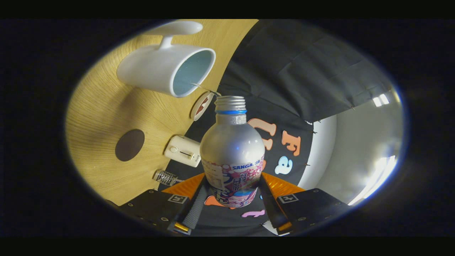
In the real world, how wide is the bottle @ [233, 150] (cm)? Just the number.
6.0
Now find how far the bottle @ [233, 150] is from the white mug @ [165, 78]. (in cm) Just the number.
9.2
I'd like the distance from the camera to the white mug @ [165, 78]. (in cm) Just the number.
7.8
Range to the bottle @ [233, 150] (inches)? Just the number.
3.6
